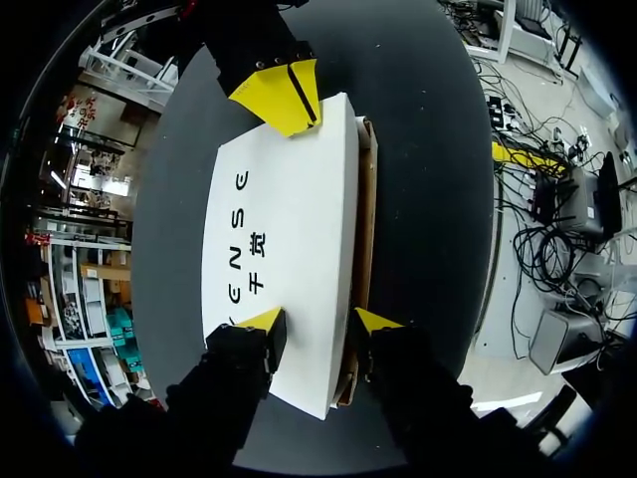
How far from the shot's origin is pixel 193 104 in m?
0.30

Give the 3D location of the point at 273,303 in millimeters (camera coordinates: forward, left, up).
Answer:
(112, 26, -39)

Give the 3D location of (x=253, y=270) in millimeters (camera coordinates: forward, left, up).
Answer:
(122, 41, -22)

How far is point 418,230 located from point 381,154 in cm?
6.4

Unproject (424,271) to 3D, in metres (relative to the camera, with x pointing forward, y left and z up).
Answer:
(0.132, -0.072, -0.026)

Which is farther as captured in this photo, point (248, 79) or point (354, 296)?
point (354, 296)

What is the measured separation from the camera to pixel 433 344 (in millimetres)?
123

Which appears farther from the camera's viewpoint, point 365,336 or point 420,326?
point 420,326

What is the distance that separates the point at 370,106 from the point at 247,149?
0.11m

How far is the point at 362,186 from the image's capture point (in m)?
0.12

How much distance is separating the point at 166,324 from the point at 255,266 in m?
0.32

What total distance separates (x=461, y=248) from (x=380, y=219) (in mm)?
63

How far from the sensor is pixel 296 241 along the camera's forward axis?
0.347ft

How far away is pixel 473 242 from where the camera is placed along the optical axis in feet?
0.39

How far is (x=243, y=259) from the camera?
0.419ft

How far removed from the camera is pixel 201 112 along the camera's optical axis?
0.28m

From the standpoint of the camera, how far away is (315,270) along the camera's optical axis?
0.324ft

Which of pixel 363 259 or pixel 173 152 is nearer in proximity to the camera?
pixel 363 259

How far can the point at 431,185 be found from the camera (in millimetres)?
134

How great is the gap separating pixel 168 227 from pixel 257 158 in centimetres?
25.6

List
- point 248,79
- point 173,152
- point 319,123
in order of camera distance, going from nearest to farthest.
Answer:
point 248,79, point 319,123, point 173,152

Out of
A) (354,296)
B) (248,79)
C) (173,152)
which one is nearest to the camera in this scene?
(248,79)

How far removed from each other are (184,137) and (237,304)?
1.078 ft
